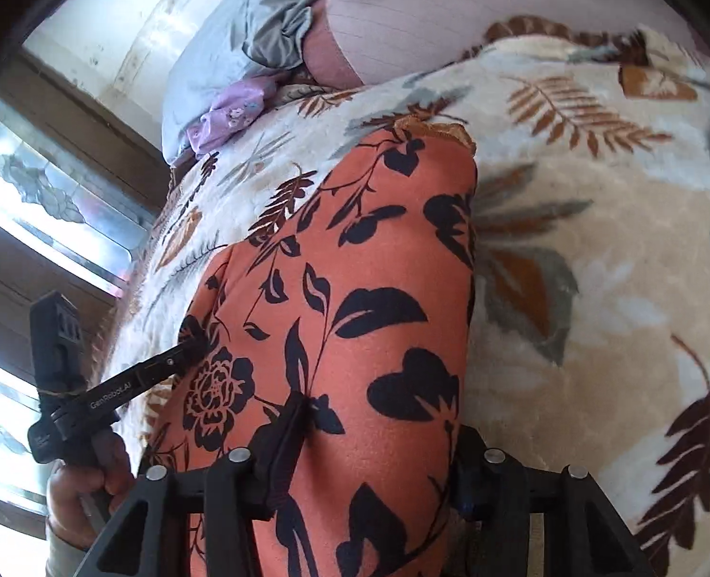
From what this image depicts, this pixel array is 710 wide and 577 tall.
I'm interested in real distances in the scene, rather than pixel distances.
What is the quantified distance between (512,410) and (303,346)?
99 millimetres

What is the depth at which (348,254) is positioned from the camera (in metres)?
0.123

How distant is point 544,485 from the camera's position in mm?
57

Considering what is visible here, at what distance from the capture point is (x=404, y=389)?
0.272ft

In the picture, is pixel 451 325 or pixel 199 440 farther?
pixel 199 440

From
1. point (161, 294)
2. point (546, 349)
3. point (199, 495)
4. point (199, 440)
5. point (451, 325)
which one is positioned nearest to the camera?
point (199, 495)

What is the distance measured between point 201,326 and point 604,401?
0.814ft

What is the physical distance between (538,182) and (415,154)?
0.096m

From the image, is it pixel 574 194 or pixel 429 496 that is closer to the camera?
pixel 429 496

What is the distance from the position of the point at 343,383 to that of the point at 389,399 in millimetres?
18

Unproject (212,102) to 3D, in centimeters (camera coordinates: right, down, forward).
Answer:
(-30.8, -41.3, 48.9)

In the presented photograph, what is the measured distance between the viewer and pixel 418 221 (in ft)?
0.368

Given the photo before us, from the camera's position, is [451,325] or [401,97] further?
[401,97]

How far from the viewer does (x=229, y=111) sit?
440 millimetres

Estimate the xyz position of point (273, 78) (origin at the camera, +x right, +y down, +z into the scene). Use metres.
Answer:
(-0.157, -0.409, 0.444)

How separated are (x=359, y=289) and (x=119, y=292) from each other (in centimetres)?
112.7

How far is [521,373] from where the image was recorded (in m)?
0.119

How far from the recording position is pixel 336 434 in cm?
8.6

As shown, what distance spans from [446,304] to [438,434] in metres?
0.043

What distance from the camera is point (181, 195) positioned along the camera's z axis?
0.597 m

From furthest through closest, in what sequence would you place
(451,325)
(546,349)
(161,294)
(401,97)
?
(161,294) → (401,97) → (546,349) → (451,325)

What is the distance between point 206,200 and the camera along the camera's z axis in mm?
469

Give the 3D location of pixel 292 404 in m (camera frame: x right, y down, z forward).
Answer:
(-0.023, 0.041, 0.098)
